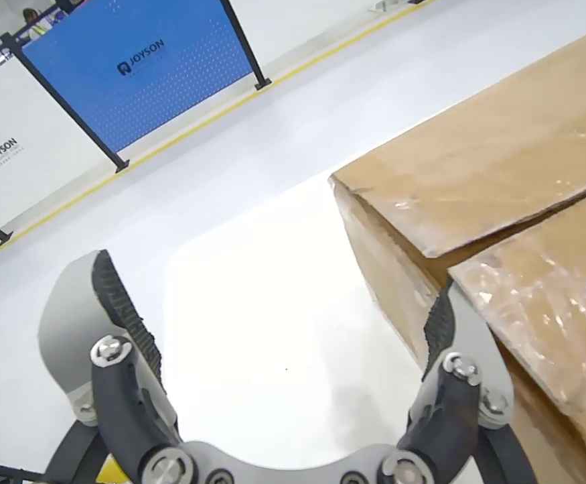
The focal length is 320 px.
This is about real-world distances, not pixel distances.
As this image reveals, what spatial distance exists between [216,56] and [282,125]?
3.056 feet

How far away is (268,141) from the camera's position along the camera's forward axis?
2.061 metres

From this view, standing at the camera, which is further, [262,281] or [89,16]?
[89,16]

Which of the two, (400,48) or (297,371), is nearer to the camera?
(297,371)

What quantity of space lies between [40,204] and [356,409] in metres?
3.622

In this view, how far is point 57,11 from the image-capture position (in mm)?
2163

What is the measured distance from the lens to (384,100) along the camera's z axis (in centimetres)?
186.8

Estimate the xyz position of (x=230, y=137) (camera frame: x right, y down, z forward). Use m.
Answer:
(-0.444, -0.734, 2.293)

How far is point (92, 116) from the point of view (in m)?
2.515

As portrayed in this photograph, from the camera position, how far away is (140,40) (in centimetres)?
230.5

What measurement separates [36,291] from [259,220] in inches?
90.97

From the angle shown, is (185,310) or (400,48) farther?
(400,48)

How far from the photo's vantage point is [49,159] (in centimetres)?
262.6

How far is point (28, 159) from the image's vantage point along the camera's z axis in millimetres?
2579

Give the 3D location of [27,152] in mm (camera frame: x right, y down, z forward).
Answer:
(-2193, -747, 2542)

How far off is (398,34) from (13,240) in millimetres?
3599

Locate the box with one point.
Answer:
(570, 184)

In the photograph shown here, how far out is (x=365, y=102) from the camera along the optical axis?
1931 millimetres
